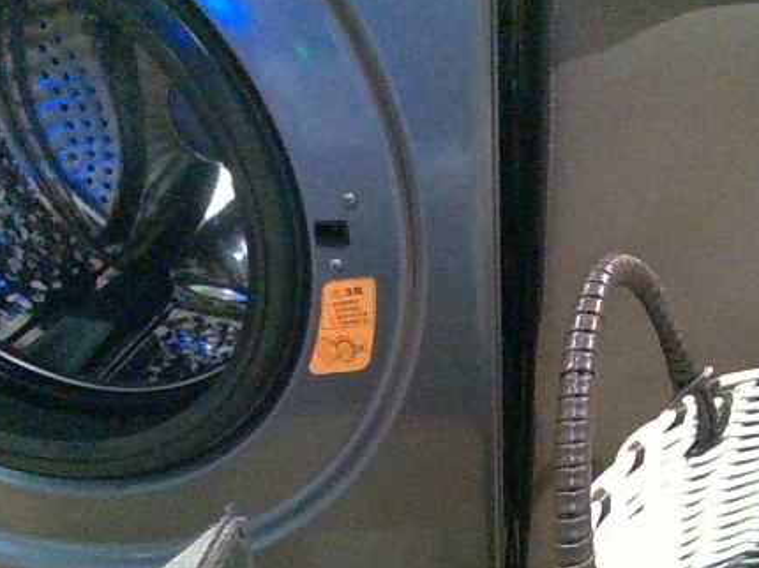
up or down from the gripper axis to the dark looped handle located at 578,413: down
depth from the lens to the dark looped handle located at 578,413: 0.21 metres
